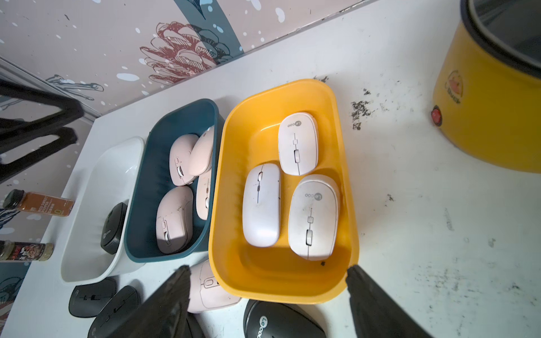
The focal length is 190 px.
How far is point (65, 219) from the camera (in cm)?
50.6
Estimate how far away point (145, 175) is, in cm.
33.5
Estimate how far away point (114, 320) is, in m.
0.291
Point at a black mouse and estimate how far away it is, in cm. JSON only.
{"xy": [271, 319], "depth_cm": 20.2}
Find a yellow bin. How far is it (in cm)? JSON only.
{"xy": [262, 273], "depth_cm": 24.5}
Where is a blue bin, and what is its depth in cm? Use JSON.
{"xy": [190, 120], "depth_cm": 37.5}
